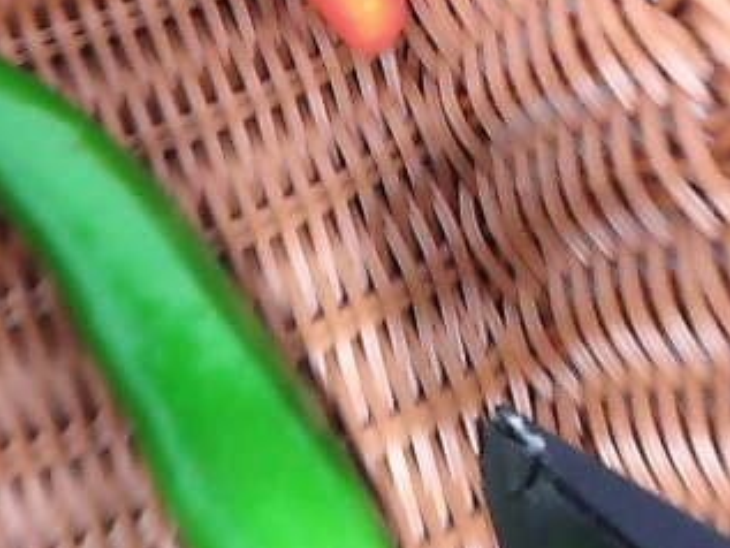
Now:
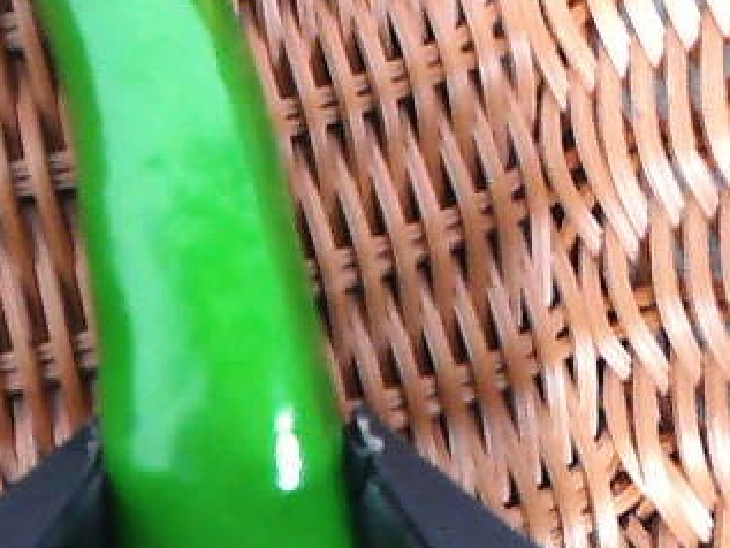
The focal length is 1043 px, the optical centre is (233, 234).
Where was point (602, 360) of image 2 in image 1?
[530, 385]
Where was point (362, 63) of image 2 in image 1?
[317, 175]
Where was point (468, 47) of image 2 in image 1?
[396, 154]
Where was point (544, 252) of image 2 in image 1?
[474, 305]
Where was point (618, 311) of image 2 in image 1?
[535, 345]
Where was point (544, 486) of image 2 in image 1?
hidden
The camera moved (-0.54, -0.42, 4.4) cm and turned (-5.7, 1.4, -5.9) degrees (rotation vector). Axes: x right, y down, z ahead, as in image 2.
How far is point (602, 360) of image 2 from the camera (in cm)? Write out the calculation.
In image 1: (530, 385)
Lens distortion: small
Corrected for the turn = (530, 385) rotated by (5.7, -1.4, 5.9) degrees = (488, 308)
Shift in x = 488 - 602 = -114 px
Pixels from centre = 488 - 233 = 255 px
Depth = (focal length * move right - pixels from centre * move ahead) / shift = (1043 * (-0.54) - 255 * 4.4) / (-114) = (-563.22 - 1122) / (-114) = -1685.22 / (-114) = 14.8 cm
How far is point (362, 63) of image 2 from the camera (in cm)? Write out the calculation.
In image 1: (317, 175)
Lens distortion: small
Corrected for the turn = (317, 175) rotated by (5.7, -1.4, 5.9) degrees = (303, 78)
Shift in x = 303 - 362 = -59 px
Pixels from centre = 303 - 233 = 70 px
Depth = (focal length * move right - pixels from centre * move ahead) / shift = (1043 * (-0.54) - 70 * 4.4) / (-59) = (-563.22 - 308) / (-59) = -871.22 / (-59) = 14.8 cm
